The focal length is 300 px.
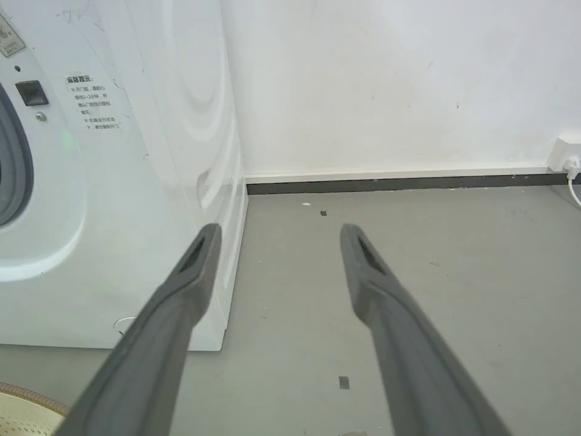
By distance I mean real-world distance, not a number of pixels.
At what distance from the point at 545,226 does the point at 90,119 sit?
995 mm

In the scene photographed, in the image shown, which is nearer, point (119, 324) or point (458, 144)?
point (119, 324)

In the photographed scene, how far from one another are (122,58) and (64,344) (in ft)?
1.805

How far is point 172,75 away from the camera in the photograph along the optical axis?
336 mm

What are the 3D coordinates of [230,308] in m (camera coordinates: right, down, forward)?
(-0.123, 0.183, 0.604)

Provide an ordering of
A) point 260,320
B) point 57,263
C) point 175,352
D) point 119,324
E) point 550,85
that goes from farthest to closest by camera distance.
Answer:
point 550,85 > point 260,320 > point 119,324 > point 57,263 > point 175,352

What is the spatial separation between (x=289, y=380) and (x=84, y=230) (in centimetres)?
40.6

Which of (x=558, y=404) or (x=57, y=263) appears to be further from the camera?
(x=558, y=404)

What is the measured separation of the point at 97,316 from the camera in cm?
46.0

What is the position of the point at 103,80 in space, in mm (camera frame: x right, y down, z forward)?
(-152, -112, 232)

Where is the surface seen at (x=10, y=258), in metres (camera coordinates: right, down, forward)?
(-0.404, 0.058, 0.401)

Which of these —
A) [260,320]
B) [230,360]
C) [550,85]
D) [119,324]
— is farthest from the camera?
[550,85]

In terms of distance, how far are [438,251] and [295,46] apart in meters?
0.583

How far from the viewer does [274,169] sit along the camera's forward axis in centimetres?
87.1

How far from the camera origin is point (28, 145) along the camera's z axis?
291mm

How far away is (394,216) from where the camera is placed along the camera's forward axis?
0.833 m

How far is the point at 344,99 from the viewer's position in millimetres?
748

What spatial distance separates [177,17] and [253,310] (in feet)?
1.713

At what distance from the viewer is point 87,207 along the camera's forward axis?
315 mm

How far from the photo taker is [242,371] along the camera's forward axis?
53.7cm

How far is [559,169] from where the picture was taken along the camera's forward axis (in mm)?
850

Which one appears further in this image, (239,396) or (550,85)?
(550,85)

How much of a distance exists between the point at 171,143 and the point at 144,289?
0.213m
